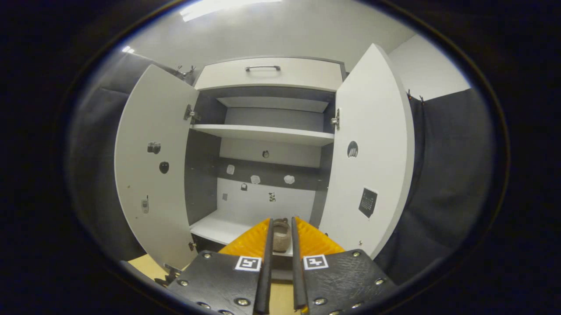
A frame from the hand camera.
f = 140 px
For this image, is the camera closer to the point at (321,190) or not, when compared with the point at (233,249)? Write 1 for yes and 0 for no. 0
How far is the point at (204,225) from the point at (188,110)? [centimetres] 51.8 cm
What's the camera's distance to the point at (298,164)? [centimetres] 65.8 cm
